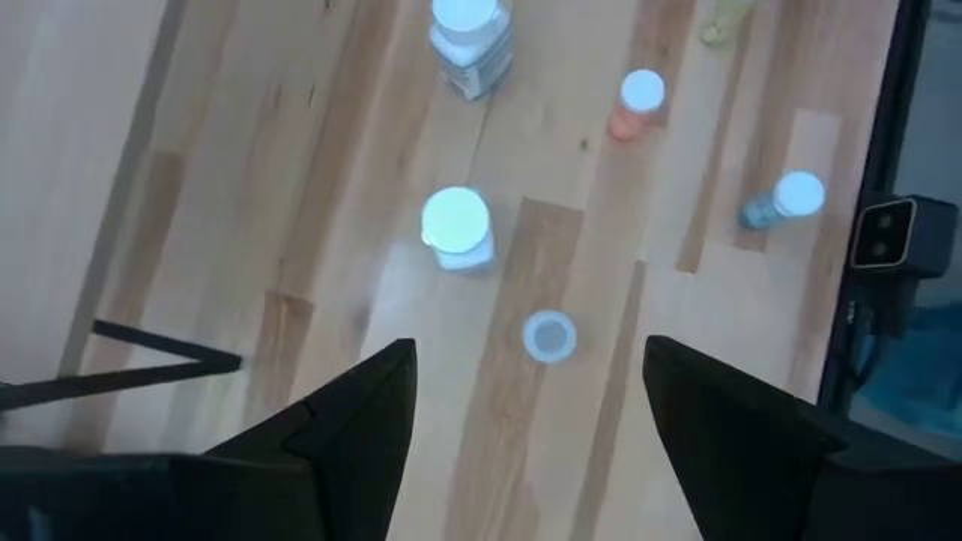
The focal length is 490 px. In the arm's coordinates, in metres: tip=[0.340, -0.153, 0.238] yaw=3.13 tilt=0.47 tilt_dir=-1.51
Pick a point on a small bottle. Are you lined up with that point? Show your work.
Small bottle: at (472, 39)
Spot straight below the gripper: (514, 344)
Offset right in the image ≈ -0.024 m
Offset up in the image ≈ 0.188 m
Image right, in the arm's axes = (cos(yaw), sin(yaw)) = (cos(3.13), sin(3.13)) = (-1.000, 0.012)
Image up, in the arm's axes = (-sin(yaw), cos(yaw)) = (-0.012, -1.000)
Move = offset right · image right + offset up · image up = -0.024 · (-1.000, 0.012) + 0.188 · (-0.012, -1.000) = (0.022, -0.188) m
Goal = tip + move = (0.340, -0.153) + (0.022, -0.188) = (0.362, -0.341) m
Distance to move = √(0.022² + (-0.188)²) = 0.189 m
Lined up (within 0.02 m)? 0.189 ≥ 0.02, so no
